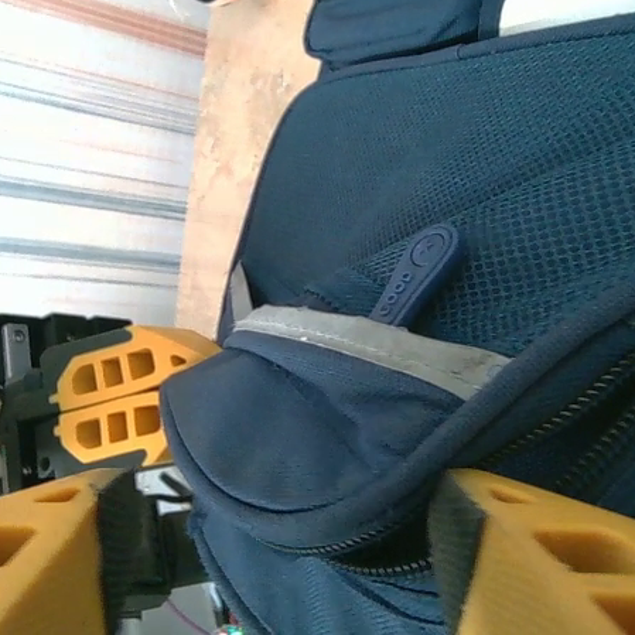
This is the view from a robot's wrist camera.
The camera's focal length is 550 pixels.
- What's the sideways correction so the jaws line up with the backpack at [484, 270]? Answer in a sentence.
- The left-right offset of the backpack with respect to the end effector is 4.2 cm right.
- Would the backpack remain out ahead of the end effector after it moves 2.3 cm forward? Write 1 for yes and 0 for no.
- 1
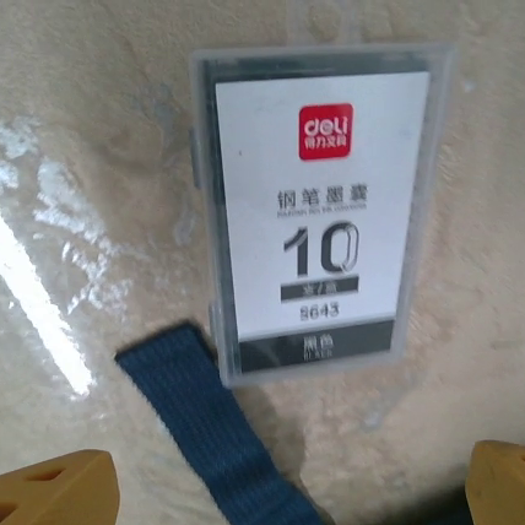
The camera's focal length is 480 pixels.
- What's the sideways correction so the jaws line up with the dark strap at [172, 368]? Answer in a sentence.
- The left-right offset of the dark strap with respect to the end effector is 3.5 cm left.
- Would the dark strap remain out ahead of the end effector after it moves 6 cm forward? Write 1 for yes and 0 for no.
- 0
